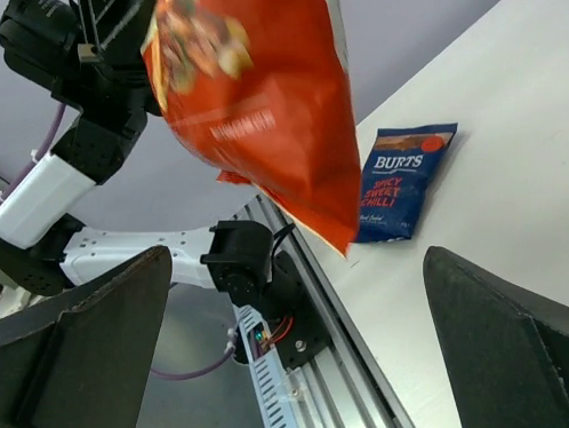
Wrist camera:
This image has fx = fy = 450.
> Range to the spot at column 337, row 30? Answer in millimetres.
about 158 millimetres
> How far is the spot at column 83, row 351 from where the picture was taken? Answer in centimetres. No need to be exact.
about 9 centimetres
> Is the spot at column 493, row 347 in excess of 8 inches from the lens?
no
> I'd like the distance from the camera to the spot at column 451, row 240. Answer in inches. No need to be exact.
about 20 inches
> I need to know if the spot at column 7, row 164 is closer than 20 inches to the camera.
no
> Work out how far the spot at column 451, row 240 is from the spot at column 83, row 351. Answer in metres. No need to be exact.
about 0.48 metres
